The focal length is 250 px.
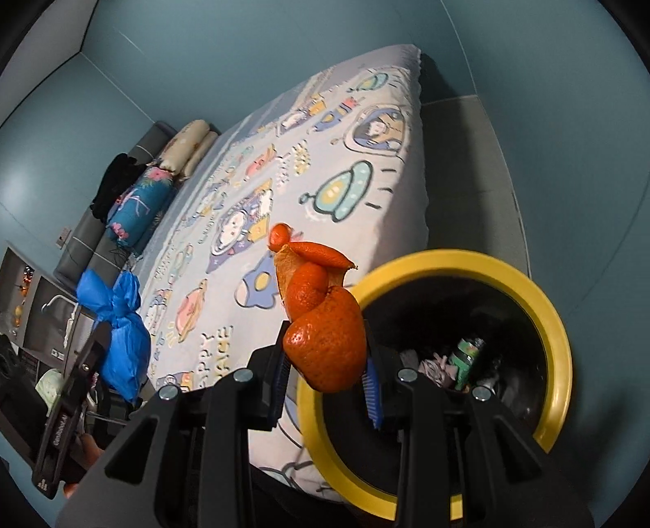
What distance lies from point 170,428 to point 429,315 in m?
0.31

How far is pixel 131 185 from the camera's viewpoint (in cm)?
137.8

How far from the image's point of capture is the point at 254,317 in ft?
1.48

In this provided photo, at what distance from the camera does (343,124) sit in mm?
652

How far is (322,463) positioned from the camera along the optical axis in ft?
0.63

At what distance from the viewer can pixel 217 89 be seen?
5.050 ft

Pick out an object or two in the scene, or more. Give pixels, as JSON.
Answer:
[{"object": "yellow-rimmed bin", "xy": [547, 309]}]

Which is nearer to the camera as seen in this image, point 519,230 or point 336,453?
point 336,453

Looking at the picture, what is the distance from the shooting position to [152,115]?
1836 millimetres

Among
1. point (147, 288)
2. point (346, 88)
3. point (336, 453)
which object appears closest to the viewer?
point (336, 453)

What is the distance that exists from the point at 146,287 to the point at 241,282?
837 mm

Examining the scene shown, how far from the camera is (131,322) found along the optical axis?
12.9 cm

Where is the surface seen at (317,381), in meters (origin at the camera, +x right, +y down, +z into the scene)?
(-0.003, 0.047, 0.092)

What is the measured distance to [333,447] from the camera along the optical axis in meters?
0.21

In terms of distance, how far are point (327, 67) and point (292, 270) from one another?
1730 millimetres

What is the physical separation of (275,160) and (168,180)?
4.252ft

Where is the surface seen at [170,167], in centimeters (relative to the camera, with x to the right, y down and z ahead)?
(-118.0, -73.4, 155.9)

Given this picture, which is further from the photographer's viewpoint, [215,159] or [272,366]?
[215,159]
